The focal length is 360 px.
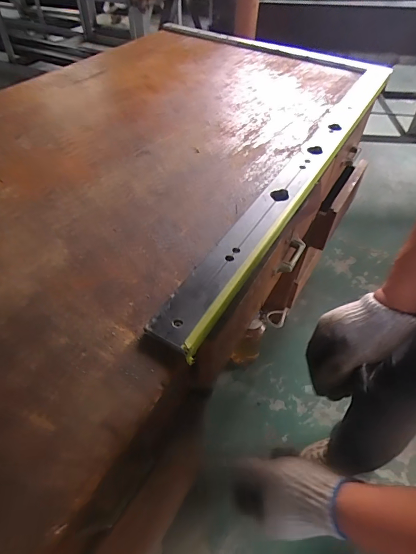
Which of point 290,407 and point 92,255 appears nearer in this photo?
point 92,255

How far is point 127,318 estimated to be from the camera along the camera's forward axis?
35.5 centimetres

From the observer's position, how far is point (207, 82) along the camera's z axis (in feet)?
2.532

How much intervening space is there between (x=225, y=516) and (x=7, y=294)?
2.663 ft

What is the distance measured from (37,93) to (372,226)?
140.1cm

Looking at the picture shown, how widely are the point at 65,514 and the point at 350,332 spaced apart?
332 mm

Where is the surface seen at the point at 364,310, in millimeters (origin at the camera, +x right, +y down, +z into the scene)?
(183, 40, 425)

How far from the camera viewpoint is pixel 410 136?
178.1 centimetres

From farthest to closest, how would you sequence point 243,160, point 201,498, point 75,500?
1. point 201,498
2. point 243,160
3. point 75,500

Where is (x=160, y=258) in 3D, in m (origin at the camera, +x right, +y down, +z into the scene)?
(-0.053, -0.021, 0.411)

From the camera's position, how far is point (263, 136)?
624mm

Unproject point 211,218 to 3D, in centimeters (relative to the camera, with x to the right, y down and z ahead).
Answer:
(0.5, -7.6, 47.1)

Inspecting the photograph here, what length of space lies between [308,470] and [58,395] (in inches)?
10.52

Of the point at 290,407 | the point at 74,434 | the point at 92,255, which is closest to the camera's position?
the point at 74,434

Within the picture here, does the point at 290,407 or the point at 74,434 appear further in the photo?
the point at 290,407

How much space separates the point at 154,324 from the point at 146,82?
2.093 feet

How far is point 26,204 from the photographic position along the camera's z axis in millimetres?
469

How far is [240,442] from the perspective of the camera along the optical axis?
3.292ft

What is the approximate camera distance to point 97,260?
0.408 metres

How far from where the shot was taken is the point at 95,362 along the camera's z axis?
320mm

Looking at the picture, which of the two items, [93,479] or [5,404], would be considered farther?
[5,404]

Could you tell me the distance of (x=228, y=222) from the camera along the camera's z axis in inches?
18.38

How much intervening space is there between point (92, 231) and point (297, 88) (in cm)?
58.6
